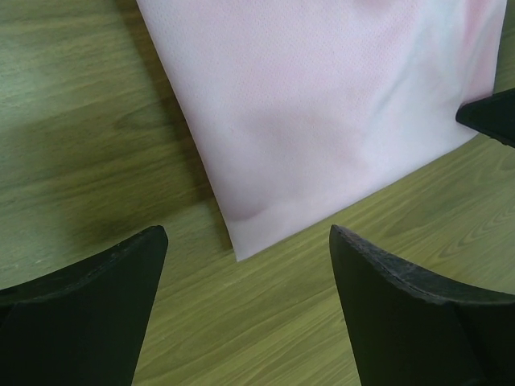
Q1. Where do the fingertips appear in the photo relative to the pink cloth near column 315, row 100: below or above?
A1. Below.

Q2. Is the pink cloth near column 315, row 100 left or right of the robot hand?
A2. Right.

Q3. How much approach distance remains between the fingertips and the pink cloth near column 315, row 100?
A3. 6.4 cm.

